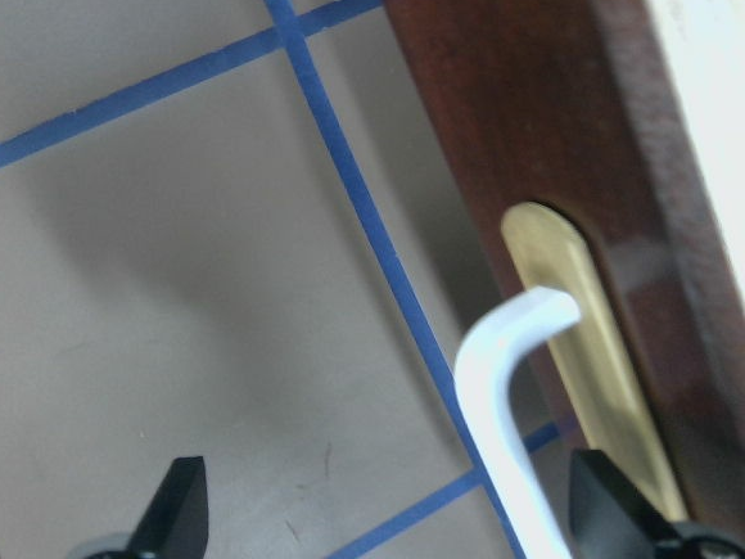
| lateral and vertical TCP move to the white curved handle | right 3.0 centimetres, up 4.4 centimetres |
